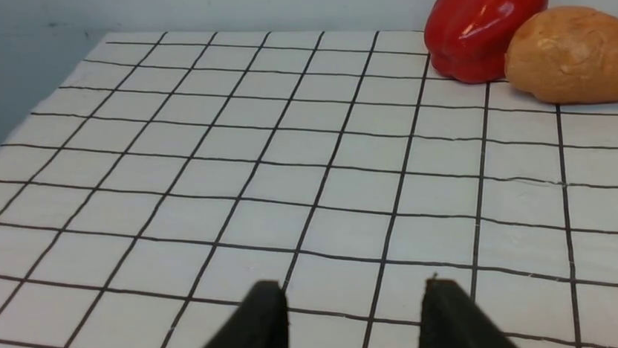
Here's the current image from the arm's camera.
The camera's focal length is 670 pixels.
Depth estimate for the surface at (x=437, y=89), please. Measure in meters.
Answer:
0.480 m
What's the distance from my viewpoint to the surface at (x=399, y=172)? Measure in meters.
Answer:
0.404 m
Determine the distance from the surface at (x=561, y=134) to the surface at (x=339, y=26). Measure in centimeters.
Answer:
23.0 cm
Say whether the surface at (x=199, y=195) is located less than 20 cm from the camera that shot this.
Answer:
Nope
